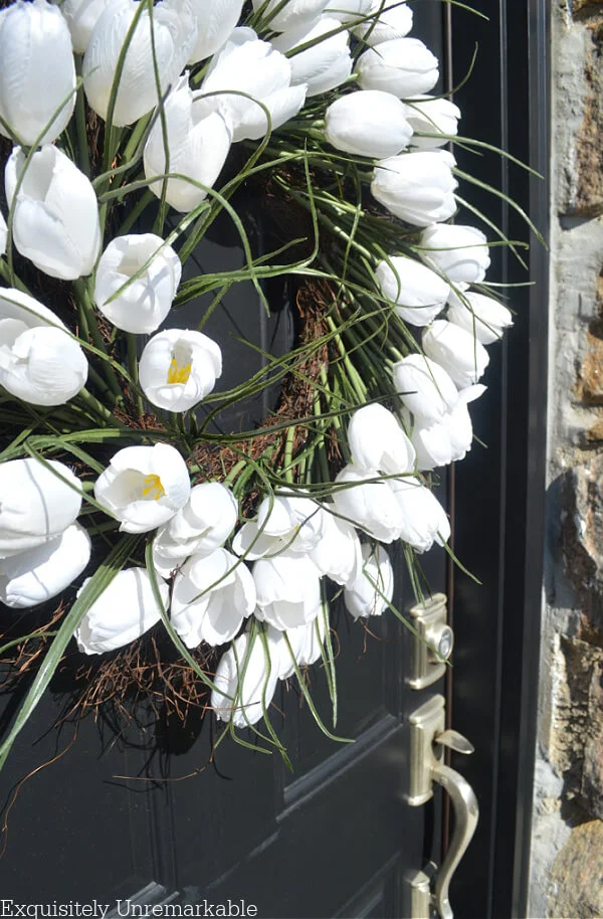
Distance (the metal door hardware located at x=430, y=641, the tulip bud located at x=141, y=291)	49.7 centimeters.
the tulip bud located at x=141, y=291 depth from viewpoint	41.0 centimeters.
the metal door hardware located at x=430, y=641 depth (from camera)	81.2 centimeters.
